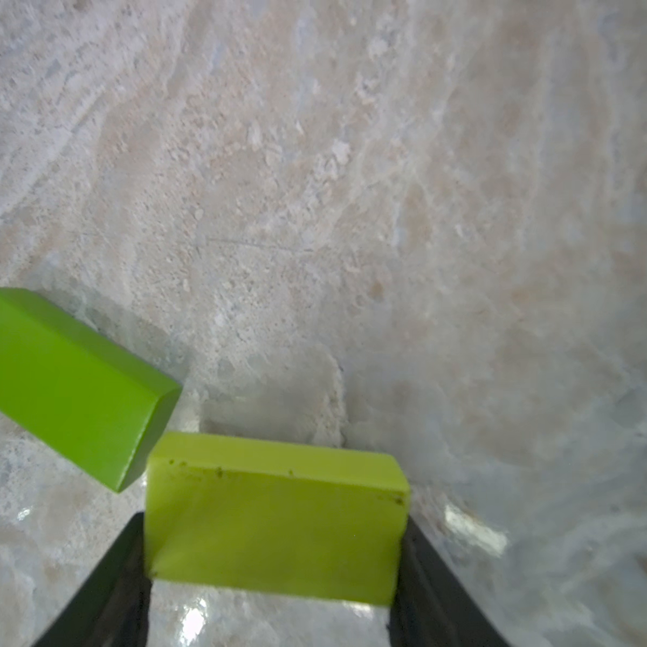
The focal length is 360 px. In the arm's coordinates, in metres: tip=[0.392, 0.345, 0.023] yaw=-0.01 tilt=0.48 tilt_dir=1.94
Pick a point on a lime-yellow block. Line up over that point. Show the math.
Lime-yellow block: at (275, 521)
Spot straight below the gripper: (275, 530)
Error right in the image: about 0.004 m
Error up in the image: about 0.014 m
Image right, in the arm's axes = (cos(yaw), sin(yaw)) = (cos(-0.01), sin(-0.01)) = (1.000, -0.010)
Image up, in the arm's axes = (-sin(yaw), cos(yaw)) = (0.010, 1.000)
Move = error right * image right + error up * image up = 0.004 * (1.000, -0.010) + 0.014 * (0.010, 1.000) = (0.004, 0.014) m
Target = tip + move = (0.392, 0.345) + (0.004, 0.014) = (0.396, 0.359) m
Distance to move = sqrt(0.004^2 + 0.014^2) = 0.015 m
Lined up already (within 0.02 m)? 0.015 < 0.02, so yes
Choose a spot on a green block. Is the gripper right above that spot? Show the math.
Green block: at (65, 386)
Spot straight below the gripper: (275, 530)
Error right in the image: about -0.058 m
Error up in the image: about 0.034 m
Image right, in the arm's axes = (cos(yaw), sin(yaw)) = (cos(-0.01), sin(-0.01)) = (1.000, -0.010)
Image up, in the arm's axes = (-sin(yaw), cos(yaw)) = (0.010, 1.000)
Move = error right * image right + error up * image up = -0.058 * (1.000, -0.010) + 0.034 * (0.010, 1.000) = (-0.058, 0.035) m
Target = tip + move = (0.392, 0.345) + (-0.058, 0.035) = (0.334, 0.380) m
Distance to move = sqrt((-0.058)^2 + 0.035^2) = 0.068 m
Lined up (within 0.02 m)? 0.068 >= 0.02, so no
